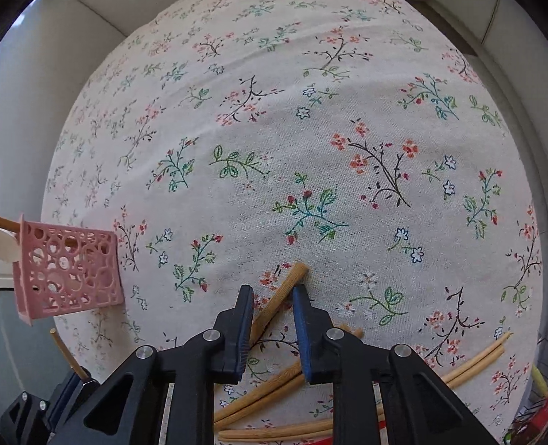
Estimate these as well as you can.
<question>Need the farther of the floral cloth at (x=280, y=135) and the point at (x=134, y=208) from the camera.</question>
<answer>the point at (x=134, y=208)</answer>
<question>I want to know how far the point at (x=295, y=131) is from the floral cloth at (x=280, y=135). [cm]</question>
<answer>1.0cm</answer>
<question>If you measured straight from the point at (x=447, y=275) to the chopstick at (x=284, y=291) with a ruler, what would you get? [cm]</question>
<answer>10.1cm</answer>
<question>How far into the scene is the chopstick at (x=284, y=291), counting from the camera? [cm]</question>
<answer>12.4cm</answer>
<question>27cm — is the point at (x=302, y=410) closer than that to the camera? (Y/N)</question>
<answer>Y</answer>
